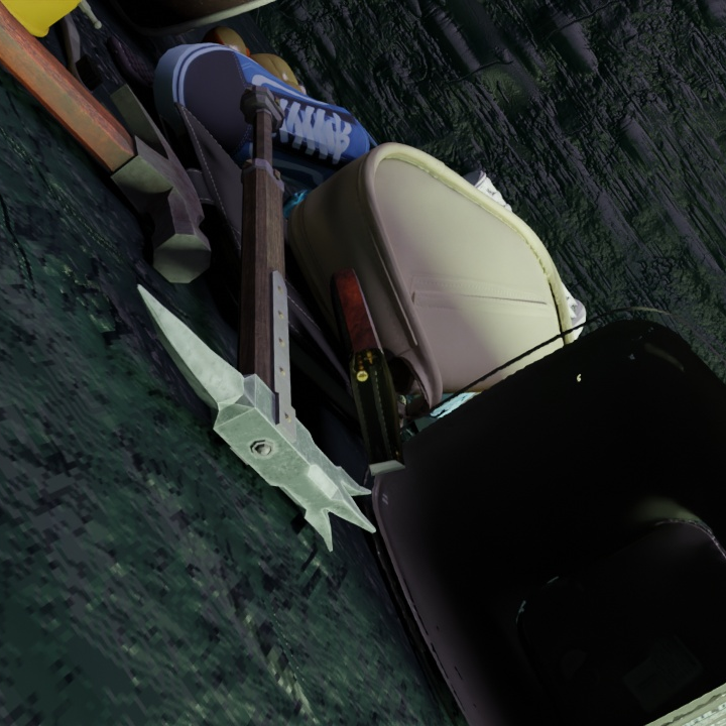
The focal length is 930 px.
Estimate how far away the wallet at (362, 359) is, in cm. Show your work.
Endpoints: (345, 270), (393, 469)
Physical size ≈ 11.0 cm
Size in the image = √((393 - 345)² + (469 - 270)²) = 205 px
Distance = focal length · physical size / size in the image = 930 · 11.0 / 205 = 49.9 cm
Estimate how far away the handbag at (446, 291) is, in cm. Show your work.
Endpoints: (359, 158), (492, 370)
Physical size ≈ 18.2 cm
Size in the image = √((492 - 359)² + (370 - 158)²) = 250 px
Distance = focal length · physical size / size in the image = 930 · 18.2 / 250 = 67.7 cm
